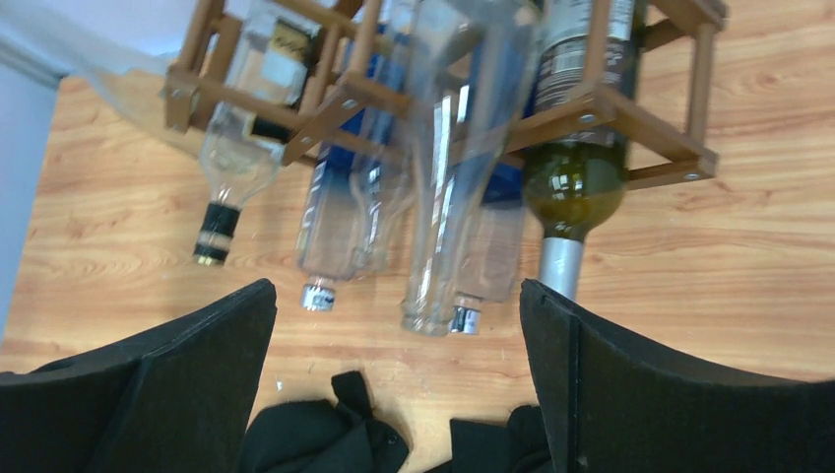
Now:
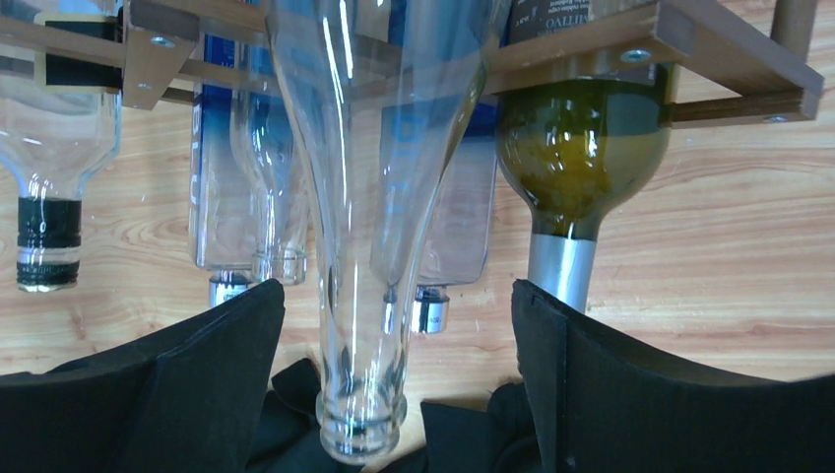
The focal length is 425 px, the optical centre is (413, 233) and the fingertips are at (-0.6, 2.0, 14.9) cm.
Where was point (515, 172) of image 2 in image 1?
[532, 203]
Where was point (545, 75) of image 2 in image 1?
[546, 136]
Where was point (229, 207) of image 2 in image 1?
[333, 228]
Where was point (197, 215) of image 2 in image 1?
[308, 233]
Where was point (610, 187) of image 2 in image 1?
[591, 208]
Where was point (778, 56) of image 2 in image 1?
[681, 137]
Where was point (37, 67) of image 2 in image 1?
[249, 123]
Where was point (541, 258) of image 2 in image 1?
[547, 259]
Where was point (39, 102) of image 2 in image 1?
[242, 144]
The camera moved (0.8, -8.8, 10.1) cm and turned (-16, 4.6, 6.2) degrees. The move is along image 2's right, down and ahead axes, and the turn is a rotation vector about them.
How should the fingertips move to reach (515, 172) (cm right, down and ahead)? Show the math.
Match in image 1: (532, 203)
Lens distortion: small
With the camera's turn undone = (532, 203) rotated by (16, -4.6, -6.2) degrees = (492, 68)
Disparity in y = 68 - 172 = -104 px
Pixels from centre = 68 - 233 = -165 px
Depth = (focal length × move down - pixels from centre × move ahead) / disparity = (425 × (-8.8) - (-165) × 10.1) / (-104) = (-3740 - (-1666.5)) / (-104) = -2073.5 / (-104) = 19.9 cm
Right of the camera = (x - centre x) × depth / focal length = (515 - 413) × 19.9 / 425 = 4.8 cm
Down from the camera = (y - centre y) × depth / focal length = (172 - 233) × 19.9 / 425 = -2.9 cm
Offset = (right, down, depth) - fingertips = (4.8, -2.9, 19.9) - (-0.6, 2.0, 14.9) = (5.4, -4.9, 5.0) cm
Would closing now pinch that exact spot? no
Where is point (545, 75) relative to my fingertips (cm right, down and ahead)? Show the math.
Match in image 1: (546, 136)
Lens distortion: small
With the camera's turn undone = (546, 136) rotated by (16, -4.6, -6.2) degrees = (503, -11)
Disparity in y = -11 - 75 = -86 px
Pixels from centre = -11 - 233 = -244 px
Depth = (focal length × move down - pixels from centre × move ahead) / disparity = (425 × (-8.8) - (-244) × 10.1) / (-86) = (-3740 - (-2464.4)) / (-86) = -1275.6 / (-86) = 14.8 cm
Right of the camera = (x - centre x) × depth / focal length = (545 - 413) × 14.8 / 425 = 4.6 cm
Down from the camera = (y - centre y) × depth / focal length = (75 - 233) × 14.8 / 425 = -5.5 cm
Offset = (right, down, depth) - fingertips = (4.6, -5.5, 14.8) - (-0.6, 2.0, 14.9) = (5.2, -7.5, -0.1) cm
Would closing now pinch that exact spot? no
